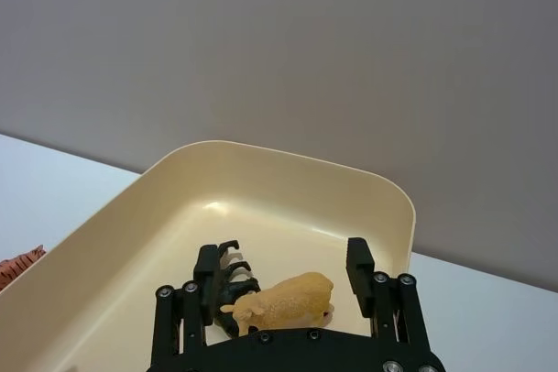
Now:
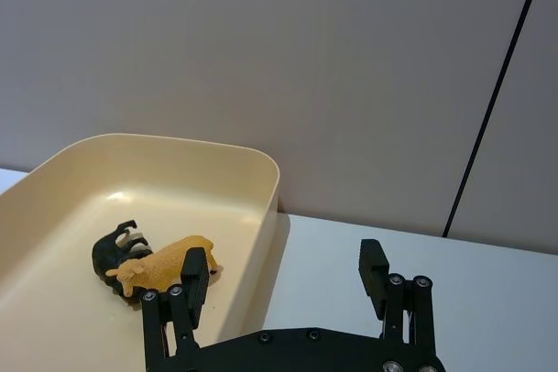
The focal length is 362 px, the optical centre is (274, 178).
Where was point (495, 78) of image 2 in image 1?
out of view
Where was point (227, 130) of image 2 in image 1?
[349, 149]
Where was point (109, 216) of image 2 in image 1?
[205, 228]
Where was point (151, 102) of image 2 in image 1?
[266, 111]
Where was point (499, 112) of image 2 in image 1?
out of view
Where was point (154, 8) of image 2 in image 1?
[292, 9]
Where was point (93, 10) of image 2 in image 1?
[219, 8]
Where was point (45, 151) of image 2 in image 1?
[140, 150]
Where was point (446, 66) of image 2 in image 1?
out of view
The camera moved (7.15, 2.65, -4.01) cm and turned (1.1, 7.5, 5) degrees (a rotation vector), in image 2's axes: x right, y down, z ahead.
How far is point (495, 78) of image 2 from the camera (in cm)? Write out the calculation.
In image 1: out of view, so can't triangulate
Estimated depth ≈ 28.5 cm
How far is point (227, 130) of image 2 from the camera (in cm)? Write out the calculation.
In image 1: (349, 149)
Lens distortion: small
With the camera's turn undone = (349, 149) rotated by (-1.1, -7.5, -5) degrees = (298, 152)
Disparity in x = 298 − 227 = 71 px
Pixels from centre = 298 − 274 = 24 px
Depth = (focal length × move right − pixels from centre × move ahead) ÷ disparity = (362 × 7.15 − 24 × (-4.01)) ÷ 71 = (2588.3 − (-96.24)) ÷ 71 = 2684.54 ÷ 71 = 37.8 cm
